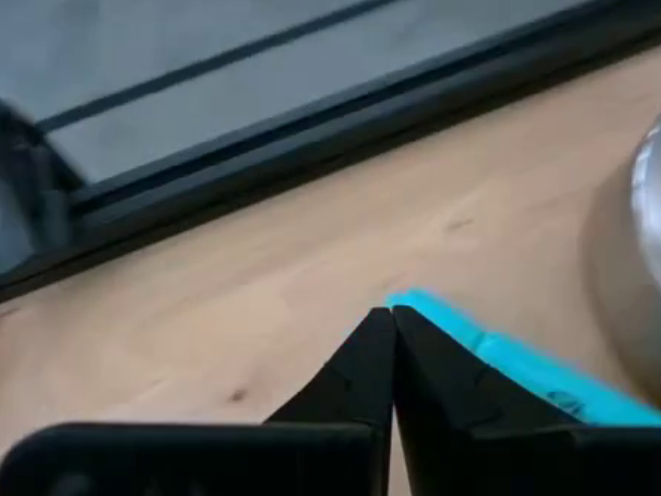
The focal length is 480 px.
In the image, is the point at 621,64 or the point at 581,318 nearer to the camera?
the point at 581,318

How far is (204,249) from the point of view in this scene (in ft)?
0.564

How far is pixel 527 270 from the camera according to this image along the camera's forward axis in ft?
0.493

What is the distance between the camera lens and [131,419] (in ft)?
0.477

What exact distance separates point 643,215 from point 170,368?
0.142 metres

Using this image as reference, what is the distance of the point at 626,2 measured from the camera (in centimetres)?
18.7

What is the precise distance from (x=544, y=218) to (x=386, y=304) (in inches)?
2.40

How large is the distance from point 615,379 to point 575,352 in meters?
0.012

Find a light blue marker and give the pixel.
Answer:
(523, 370)

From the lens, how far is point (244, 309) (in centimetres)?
15.8

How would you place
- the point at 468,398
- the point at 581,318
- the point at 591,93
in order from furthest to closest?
1. the point at 591,93
2. the point at 581,318
3. the point at 468,398

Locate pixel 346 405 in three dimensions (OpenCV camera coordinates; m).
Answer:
(0.002, 0.021, 0.063)

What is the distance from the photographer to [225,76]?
111.9 centimetres

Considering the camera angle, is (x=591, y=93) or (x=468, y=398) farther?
(x=591, y=93)

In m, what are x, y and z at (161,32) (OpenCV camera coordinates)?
(-0.445, -0.570, 1.282)

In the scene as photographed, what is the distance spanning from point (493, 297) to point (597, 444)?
11.8 cm

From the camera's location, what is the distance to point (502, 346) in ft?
0.402

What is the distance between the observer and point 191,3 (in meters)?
1.328
